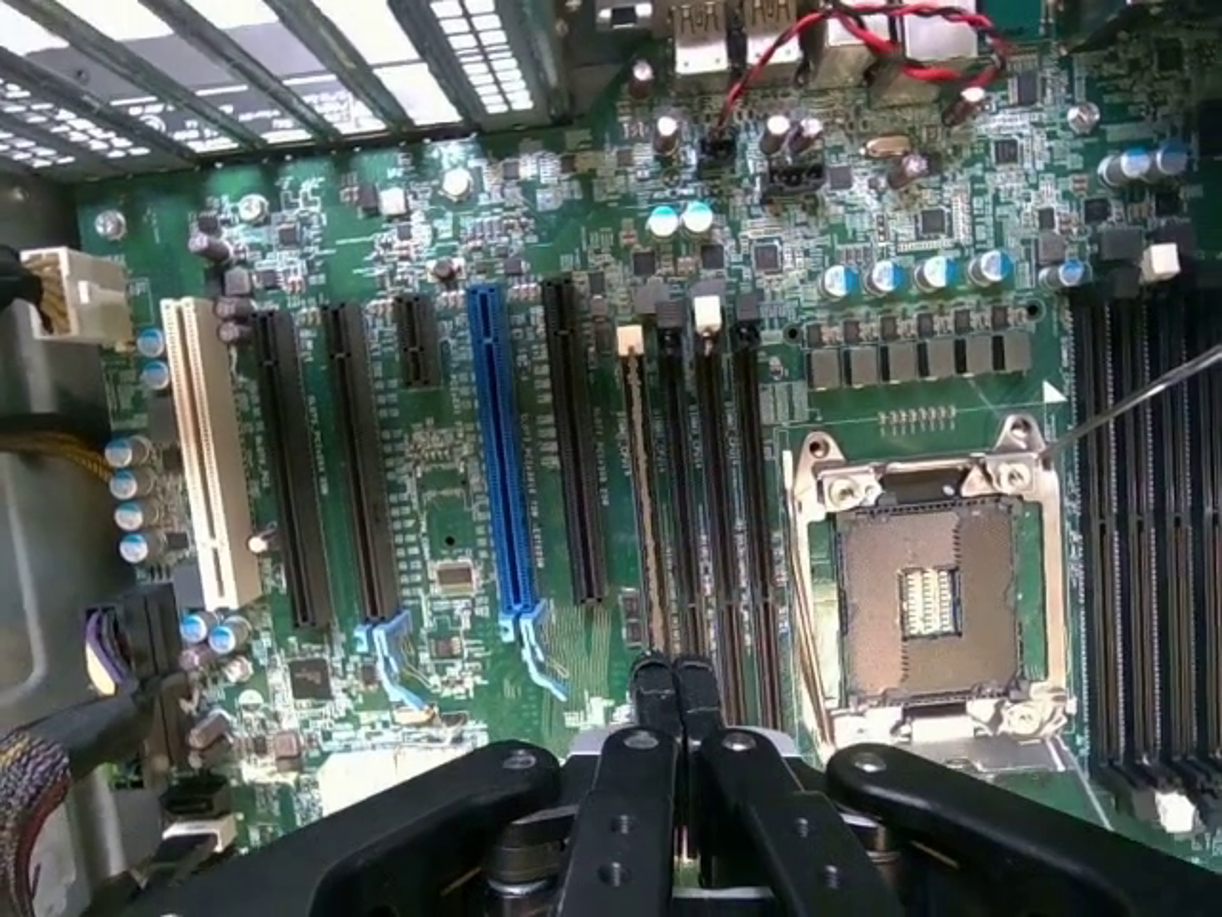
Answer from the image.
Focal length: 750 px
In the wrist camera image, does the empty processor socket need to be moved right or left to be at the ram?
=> Left
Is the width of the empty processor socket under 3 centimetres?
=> No
